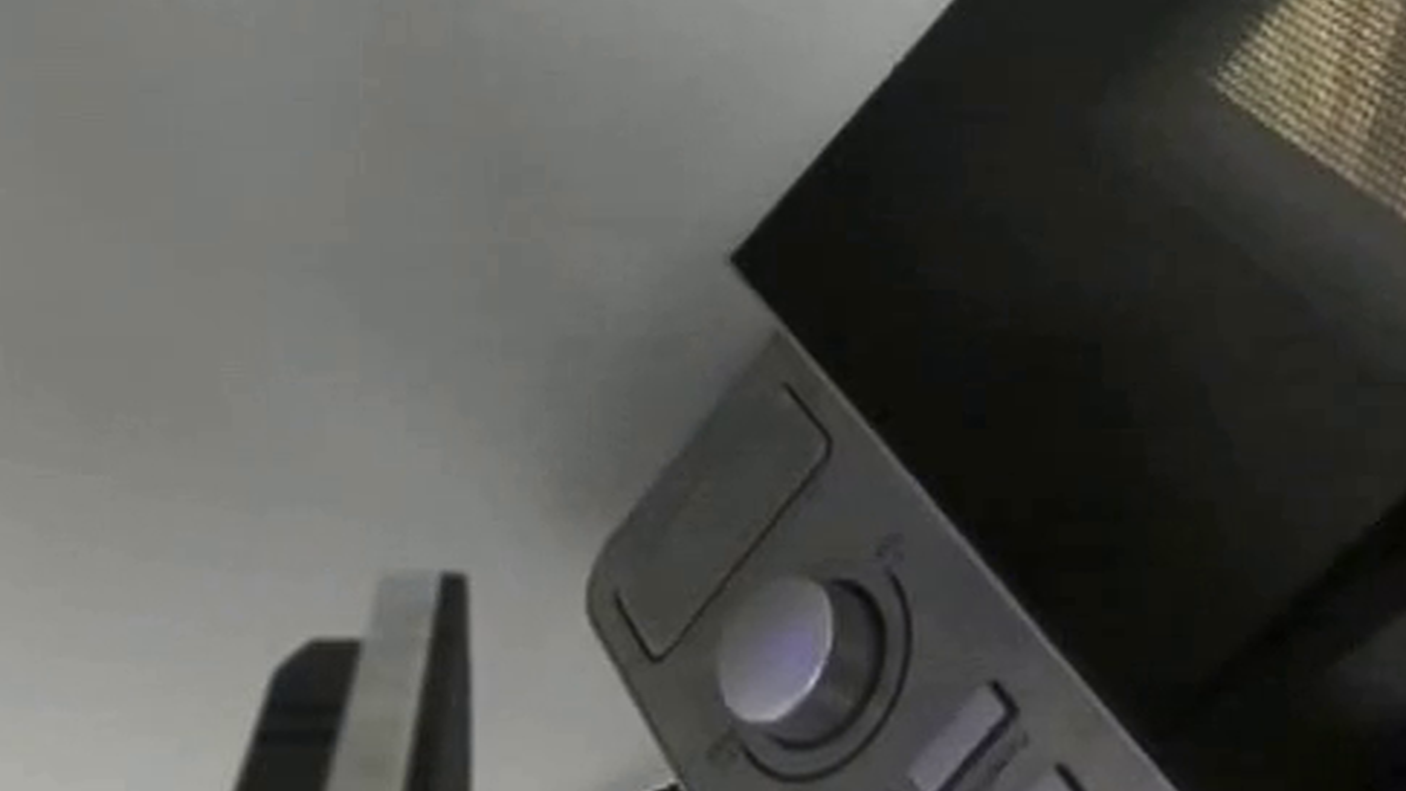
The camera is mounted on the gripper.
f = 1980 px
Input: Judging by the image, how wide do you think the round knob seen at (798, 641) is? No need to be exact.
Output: Roughly 3 cm
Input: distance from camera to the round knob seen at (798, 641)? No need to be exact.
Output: Roughly 36 cm
